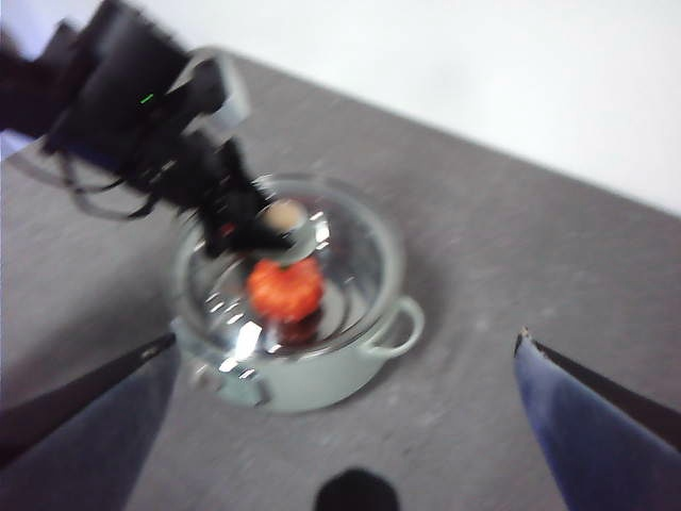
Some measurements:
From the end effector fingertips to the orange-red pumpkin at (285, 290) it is 37cm.
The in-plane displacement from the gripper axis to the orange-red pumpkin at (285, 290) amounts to 7cm to the left and 14cm down.
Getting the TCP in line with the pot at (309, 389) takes 4cm to the left and 21cm down.
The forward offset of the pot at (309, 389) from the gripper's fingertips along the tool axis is 26cm.
